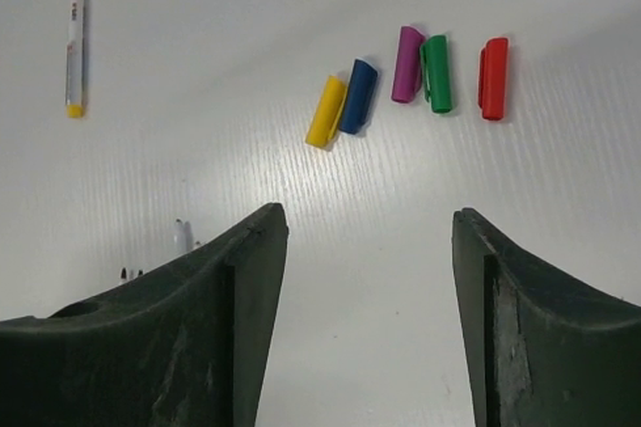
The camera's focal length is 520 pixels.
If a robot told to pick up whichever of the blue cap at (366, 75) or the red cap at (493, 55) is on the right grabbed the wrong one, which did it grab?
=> the blue cap
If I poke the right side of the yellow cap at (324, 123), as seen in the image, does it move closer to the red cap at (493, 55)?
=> no
